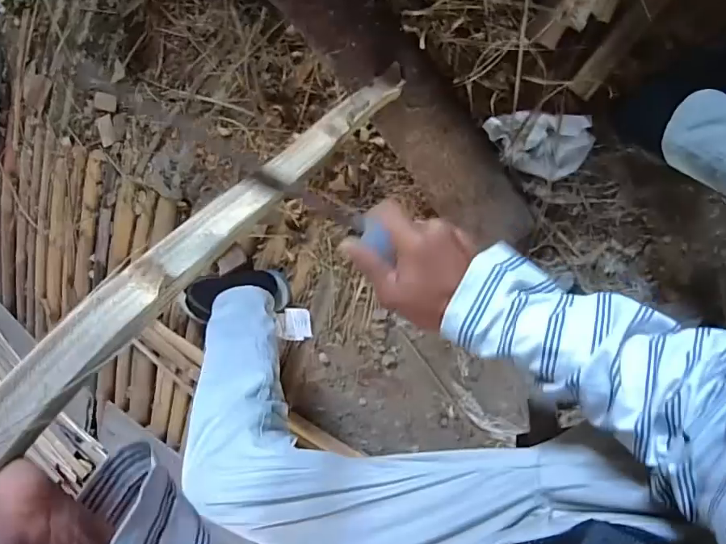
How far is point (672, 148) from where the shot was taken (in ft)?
1.505

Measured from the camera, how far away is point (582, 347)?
34.6 cm

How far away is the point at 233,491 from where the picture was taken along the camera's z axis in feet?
1.683

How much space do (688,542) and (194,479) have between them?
1.710 ft

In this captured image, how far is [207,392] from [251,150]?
0.411m

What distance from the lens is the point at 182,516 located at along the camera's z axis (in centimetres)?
26.5

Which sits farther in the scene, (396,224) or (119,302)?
(396,224)

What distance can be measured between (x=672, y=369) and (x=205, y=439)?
52.3 cm

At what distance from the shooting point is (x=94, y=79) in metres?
0.887

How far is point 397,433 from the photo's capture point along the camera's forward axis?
38.42 inches

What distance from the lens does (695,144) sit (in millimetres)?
415

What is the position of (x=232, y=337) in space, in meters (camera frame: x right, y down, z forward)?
(-0.203, 0.100, 0.752)

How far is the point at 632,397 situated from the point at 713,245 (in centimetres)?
46.8

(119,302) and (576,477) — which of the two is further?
(576,477)

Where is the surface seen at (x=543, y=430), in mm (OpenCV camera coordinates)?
(214, 188, 544)

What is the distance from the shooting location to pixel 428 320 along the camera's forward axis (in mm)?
399

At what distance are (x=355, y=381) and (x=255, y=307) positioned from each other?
0.888 ft

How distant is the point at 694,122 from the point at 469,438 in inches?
27.20

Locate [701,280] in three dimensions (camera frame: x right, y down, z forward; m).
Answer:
(0.522, 0.006, 0.644)

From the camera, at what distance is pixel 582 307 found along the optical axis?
37.9 centimetres
